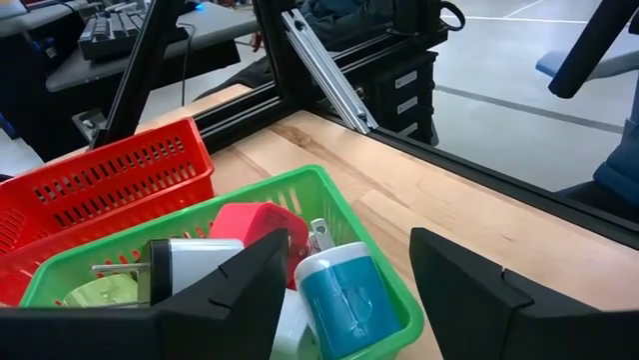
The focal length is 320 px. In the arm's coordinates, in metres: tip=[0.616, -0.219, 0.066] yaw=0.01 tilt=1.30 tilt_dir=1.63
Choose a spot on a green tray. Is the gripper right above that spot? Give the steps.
Green tray: at (303, 189)
Going straight down, the gripper lands at: (355, 256)
Error right in the picture ≈ -0.025 m
Error up in the picture ≈ 0.066 m
Picture right, in the arm's axes = (cos(yaw), sin(yaw)) = (cos(0.01), sin(0.01)) = (1.000, 0.010)
Picture up, in the arm's axes = (-sin(yaw), cos(yaw)) = (-0.010, 1.000)
Move = error right · picture right + error up · picture up = -0.025 · (1.000, 0.010) + 0.066 · (-0.010, 1.000) = (-0.026, 0.066) m
Target = tip + move = (0.616, -0.219) + (-0.026, 0.066) = (0.590, -0.153) m
Distance to move = √((-0.026)² + 0.066²) = 0.071 m
Lined up (within 0.02 m)? 0.071 ≥ 0.02, so no
